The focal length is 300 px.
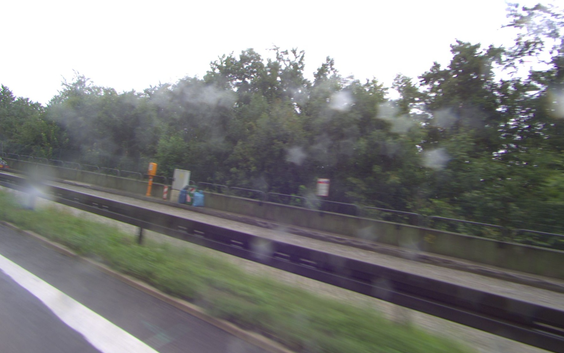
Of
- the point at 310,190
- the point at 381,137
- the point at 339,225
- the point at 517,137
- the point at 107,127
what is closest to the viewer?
the point at 339,225

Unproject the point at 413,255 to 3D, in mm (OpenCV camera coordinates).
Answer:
(3895, 2257, 8934)

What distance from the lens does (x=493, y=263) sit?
851 cm

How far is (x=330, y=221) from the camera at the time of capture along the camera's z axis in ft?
36.7

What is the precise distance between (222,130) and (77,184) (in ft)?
32.3

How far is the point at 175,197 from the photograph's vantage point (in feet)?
49.1

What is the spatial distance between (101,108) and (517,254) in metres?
30.4

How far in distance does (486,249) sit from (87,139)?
30481mm

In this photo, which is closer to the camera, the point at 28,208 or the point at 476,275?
the point at 28,208

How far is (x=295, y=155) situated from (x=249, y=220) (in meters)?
6.30

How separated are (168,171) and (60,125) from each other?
57.4ft

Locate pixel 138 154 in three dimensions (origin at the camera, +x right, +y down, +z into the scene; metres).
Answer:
(-11.88, -1.77, 25.17)

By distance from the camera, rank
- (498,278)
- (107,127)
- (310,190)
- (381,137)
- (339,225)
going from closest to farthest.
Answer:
(498,278) < (339,225) < (381,137) < (310,190) < (107,127)

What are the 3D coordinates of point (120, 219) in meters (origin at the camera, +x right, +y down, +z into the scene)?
(-2.62, 0.67, 4.88)

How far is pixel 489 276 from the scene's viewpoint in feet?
26.0

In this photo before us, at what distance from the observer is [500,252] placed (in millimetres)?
8476

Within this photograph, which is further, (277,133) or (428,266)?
(277,133)

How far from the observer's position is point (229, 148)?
2044 centimetres

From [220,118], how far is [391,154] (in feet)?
38.7

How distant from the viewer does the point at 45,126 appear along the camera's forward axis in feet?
89.1

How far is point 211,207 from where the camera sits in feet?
46.4

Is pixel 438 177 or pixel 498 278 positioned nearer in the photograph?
pixel 498 278

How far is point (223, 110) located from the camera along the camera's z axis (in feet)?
69.1
